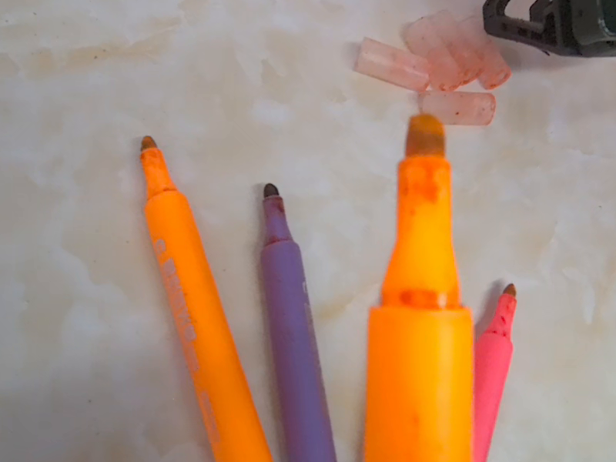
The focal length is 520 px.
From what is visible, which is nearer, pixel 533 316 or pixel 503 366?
pixel 503 366

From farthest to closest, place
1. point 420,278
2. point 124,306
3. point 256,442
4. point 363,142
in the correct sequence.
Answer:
point 363,142 → point 124,306 → point 256,442 → point 420,278

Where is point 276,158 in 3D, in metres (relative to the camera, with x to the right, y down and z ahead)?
(-0.011, -0.029, 0.224)

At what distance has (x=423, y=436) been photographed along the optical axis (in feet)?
0.215

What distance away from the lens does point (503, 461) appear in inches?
7.49

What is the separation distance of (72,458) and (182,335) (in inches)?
1.68

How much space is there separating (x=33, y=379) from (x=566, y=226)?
22.2cm

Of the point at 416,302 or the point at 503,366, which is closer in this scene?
the point at 416,302

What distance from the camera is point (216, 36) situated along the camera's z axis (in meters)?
0.242

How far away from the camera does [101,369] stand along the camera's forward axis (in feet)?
0.598

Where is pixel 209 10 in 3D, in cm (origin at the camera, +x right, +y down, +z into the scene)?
(-4.2, -9.4, 24.7)

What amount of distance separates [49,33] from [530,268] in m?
0.221

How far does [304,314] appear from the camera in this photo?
0.612 ft

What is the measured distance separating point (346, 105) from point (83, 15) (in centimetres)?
11.2

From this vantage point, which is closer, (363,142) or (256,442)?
(256,442)

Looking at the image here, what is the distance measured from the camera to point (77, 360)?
0.182 meters

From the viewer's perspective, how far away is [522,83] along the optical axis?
0.891ft

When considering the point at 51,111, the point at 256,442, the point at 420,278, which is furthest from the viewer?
the point at 51,111

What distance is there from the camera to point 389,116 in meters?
0.243

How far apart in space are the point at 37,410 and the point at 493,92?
0.764 ft

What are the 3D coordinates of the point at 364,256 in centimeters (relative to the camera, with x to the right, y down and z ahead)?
(2.5, 1.0, 21.3)

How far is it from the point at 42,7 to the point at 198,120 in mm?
74

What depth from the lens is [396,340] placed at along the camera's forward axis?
0.068 metres
